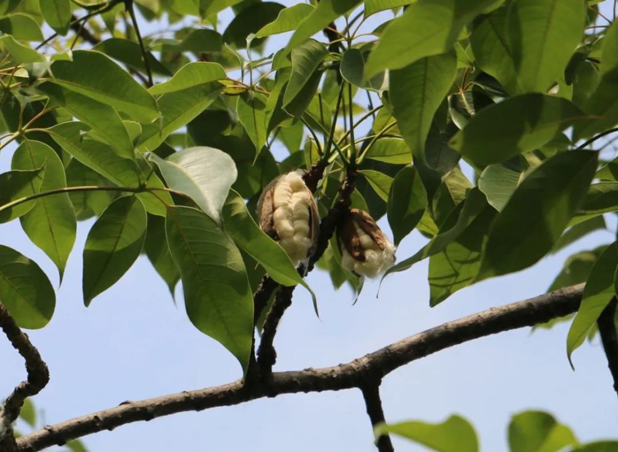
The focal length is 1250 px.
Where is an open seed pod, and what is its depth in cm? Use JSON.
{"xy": [290, 215], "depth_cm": 100.4}
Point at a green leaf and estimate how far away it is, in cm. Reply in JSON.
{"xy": [212, 279], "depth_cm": 91.0}
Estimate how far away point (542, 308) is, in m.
1.086
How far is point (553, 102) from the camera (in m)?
0.732
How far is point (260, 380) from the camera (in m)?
1.029
